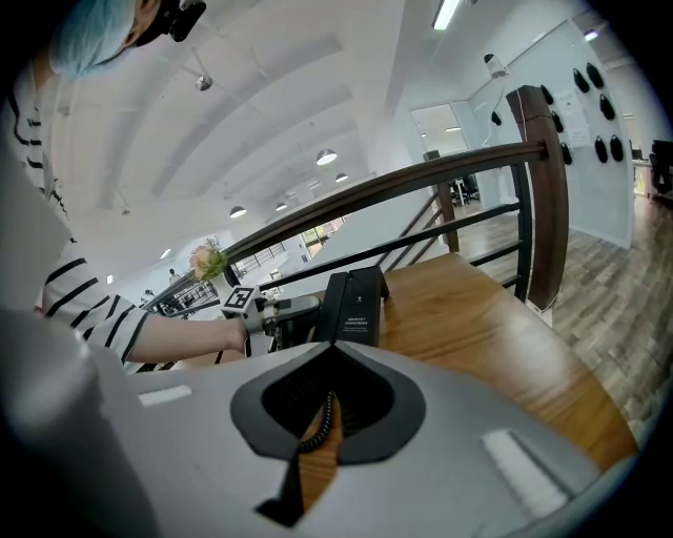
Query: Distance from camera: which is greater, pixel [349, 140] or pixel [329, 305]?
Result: pixel [349, 140]
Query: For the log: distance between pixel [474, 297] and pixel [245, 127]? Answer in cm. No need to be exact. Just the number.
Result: 514
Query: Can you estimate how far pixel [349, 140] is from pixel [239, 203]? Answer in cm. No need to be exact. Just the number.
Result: 486
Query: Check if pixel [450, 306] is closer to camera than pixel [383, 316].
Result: Yes.
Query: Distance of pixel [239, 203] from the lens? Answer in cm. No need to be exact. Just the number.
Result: 577
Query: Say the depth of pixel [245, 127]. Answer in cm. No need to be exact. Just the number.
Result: 300
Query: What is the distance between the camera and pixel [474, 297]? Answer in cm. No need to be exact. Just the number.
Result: 30
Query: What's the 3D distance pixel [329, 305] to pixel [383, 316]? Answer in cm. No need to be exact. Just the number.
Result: 16
